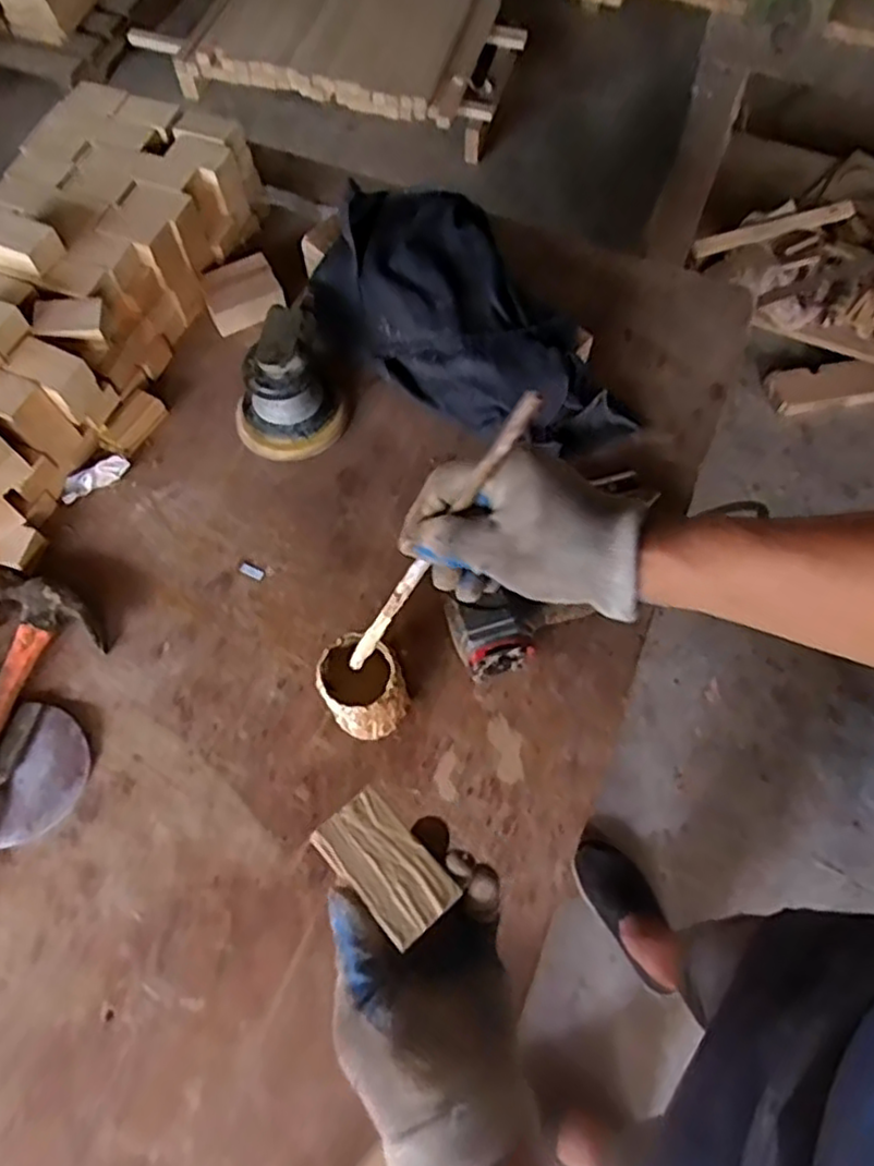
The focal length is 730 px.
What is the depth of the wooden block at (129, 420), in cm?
77.2
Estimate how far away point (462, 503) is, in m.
0.453
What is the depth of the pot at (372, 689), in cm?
61.7
